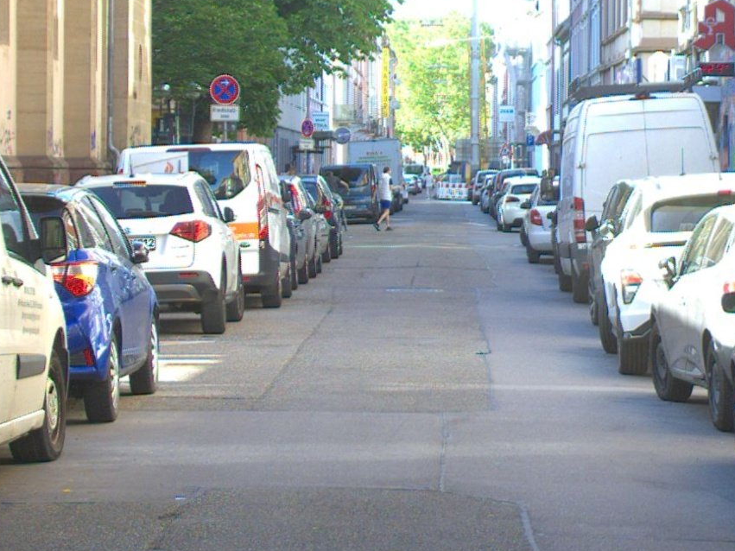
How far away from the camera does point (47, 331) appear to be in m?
15.2

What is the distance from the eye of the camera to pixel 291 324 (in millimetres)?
32144

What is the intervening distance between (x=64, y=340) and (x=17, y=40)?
26.8 metres

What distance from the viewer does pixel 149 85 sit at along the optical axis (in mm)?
60301

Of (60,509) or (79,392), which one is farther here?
(79,392)

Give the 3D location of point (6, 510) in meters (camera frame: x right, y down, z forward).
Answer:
(-1.71, 1.11, 14.16)

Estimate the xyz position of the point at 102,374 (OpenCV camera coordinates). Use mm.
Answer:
(-1623, 598, 18187)

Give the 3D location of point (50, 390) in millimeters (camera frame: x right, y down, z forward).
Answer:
(-1631, 591, 15323)

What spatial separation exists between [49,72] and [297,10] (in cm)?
2754

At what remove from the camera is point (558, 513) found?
14.4 meters

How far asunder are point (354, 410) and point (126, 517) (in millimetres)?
6391

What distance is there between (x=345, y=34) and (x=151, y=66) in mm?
16990

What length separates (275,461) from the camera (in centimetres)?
1666

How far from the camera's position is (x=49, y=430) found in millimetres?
15281

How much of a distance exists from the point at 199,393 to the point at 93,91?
32760 millimetres

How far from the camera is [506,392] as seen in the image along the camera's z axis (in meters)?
22.3

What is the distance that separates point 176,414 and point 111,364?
1845mm

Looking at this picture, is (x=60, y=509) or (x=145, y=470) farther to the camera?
(x=145, y=470)

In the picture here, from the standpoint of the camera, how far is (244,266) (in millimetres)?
29017

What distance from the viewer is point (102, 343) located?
18.2m
